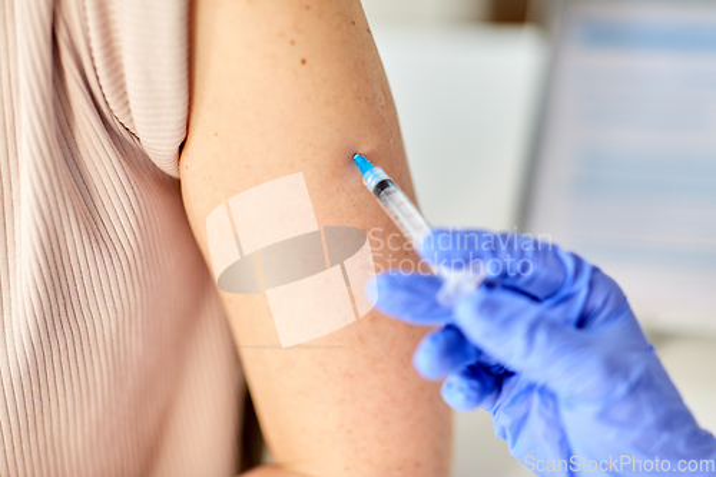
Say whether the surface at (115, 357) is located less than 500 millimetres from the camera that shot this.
yes
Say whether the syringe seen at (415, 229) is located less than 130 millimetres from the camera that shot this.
no
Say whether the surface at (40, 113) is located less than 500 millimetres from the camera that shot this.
yes
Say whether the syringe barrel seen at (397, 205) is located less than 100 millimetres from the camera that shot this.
no
